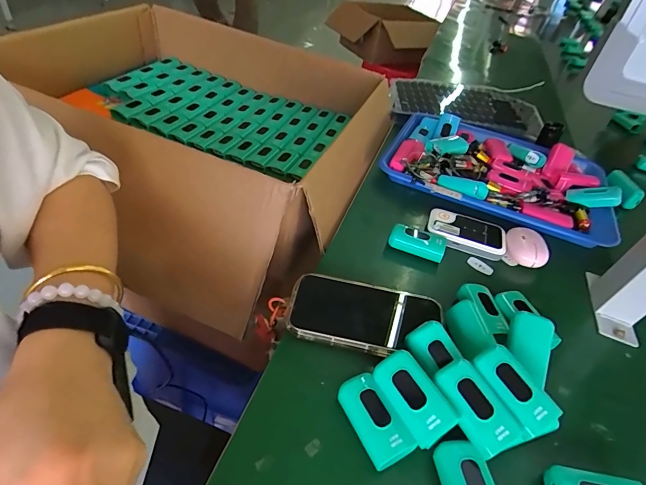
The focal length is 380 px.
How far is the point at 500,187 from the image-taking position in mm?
567

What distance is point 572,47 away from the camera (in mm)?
1455

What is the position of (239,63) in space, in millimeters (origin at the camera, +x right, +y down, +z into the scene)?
(-177, -377, 801)

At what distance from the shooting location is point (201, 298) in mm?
468

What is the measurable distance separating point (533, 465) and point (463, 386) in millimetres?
88

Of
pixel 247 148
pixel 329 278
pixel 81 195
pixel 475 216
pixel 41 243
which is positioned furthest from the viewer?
pixel 247 148

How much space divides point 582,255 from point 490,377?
299mm

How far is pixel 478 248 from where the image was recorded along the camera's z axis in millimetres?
465

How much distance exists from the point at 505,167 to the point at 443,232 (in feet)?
0.738

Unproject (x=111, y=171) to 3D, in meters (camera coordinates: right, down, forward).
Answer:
(-0.199, -0.066, 0.356)

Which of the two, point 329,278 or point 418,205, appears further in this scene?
point 418,205

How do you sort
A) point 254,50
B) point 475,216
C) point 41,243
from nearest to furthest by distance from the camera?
point 41,243
point 475,216
point 254,50

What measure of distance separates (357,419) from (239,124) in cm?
55.6

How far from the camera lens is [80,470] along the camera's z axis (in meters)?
0.169

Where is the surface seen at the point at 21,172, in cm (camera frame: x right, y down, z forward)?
(-21.6, -5.0, 27.1)

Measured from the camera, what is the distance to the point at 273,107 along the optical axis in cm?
74.6

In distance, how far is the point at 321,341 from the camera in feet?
1.160

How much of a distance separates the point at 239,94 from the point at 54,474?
718mm

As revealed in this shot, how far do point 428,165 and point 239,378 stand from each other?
48.6 centimetres

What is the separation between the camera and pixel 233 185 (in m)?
0.422

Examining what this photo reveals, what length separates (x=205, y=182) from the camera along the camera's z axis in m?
0.432

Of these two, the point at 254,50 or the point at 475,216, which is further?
the point at 254,50
